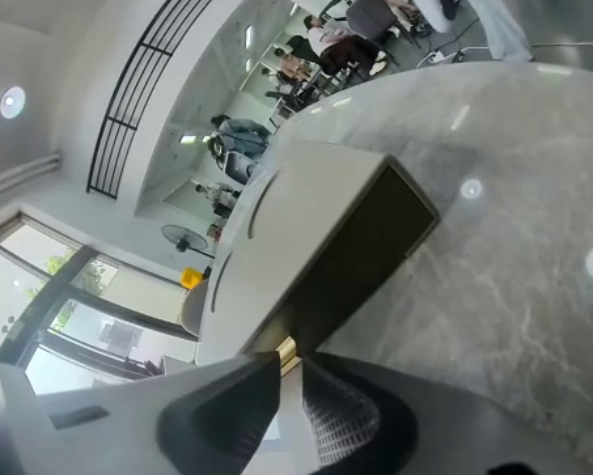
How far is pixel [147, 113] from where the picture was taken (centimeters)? The camera is 277.0 cm from pixel [147, 113].
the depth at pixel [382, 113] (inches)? I'd say 7.0 in.
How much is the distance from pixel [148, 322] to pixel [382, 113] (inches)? That's roughly 128.9 in.
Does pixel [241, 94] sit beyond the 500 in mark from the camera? No.
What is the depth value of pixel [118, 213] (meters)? 3.248 m.
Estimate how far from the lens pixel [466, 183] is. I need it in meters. Somewhere near 0.084 m.
